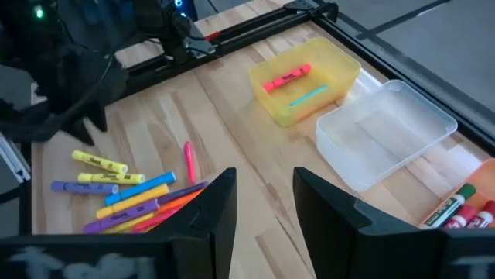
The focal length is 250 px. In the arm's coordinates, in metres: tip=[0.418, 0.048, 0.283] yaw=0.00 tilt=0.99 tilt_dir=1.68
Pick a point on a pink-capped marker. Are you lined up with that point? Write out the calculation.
Pink-capped marker: at (188, 146)
Spot straight below the gripper: (287, 275)
Offset right in the picture ≈ -0.165 m
Offset up in the picture ≈ 0.213 m
Picture right, in the arm's axes = (cos(yaw), sin(yaw)) = (cos(0.00), sin(0.00)) = (1.000, 0.000)
Picture up, in the arm's axes = (-sin(yaw), cos(yaw)) = (0.000, 1.000)
Move = offset right * picture right + offset up * picture up = -0.165 * (1.000, 0.000) + 0.213 * (0.000, 1.000) = (-0.165, 0.213) m
New position = tip + move = (0.418, 0.048) + (-0.165, 0.213) = (0.253, 0.261) m
Length of the move = sqrt((-0.165)^2 + 0.213^2) = 0.269 m
Lined up (within 0.02 m)? 0.269 >= 0.02, so no
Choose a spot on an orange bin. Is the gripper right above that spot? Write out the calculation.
Orange bin: at (480, 179)
Spot straight below the gripper: (287, 275)
Offset right in the picture ≈ 0.292 m
Offset up in the picture ≈ 0.119 m
Picture right, in the arm's axes = (cos(yaw), sin(yaw)) = (cos(0.00), sin(0.00)) = (1.000, 0.000)
Picture up, in the arm's axes = (-sin(yaw), cos(yaw)) = (0.000, 1.000)
Move = offset right * picture right + offset up * picture up = 0.292 * (1.000, 0.000) + 0.119 * (0.000, 1.000) = (0.292, 0.119) m
New position = tip + move = (0.418, 0.048) + (0.292, 0.119) = (0.710, 0.167) m
Length of the move = sqrt(0.292^2 + 0.119^2) = 0.315 m
Lined up (within 0.02 m)? 0.315 >= 0.02, so no
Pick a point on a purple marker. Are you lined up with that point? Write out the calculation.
Purple marker: at (85, 188)
Spot straight below the gripper: (287, 275)
Offset right in the picture ≈ -0.333 m
Offset up in the picture ≈ 0.131 m
Picture right, in the arm's axes = (cos(yaw), sin(yaw)) = (cos(0.00), sin(0.00)) = (1.000, 0.000)
Picture up, in the arm's axes = (-sin(yaw), cos(yaw)) = (0.000, 1.000)
Move = offset right * picture right + offset up * picture up = -0.333 * (1.000, 0.000) + 0.131 * (0.000, 1.000) = (-0.333, 0.131) m
New position = tip + move = (0.418, 0.048) + (-0.333, 0.131) = (0.085, 0.179) m
Length of the move = sqrt((-0.333)^2 + 0.131^2) = 0.358 m
Lined up (within 0.02 m)? 0.358 >= 0.02, so no
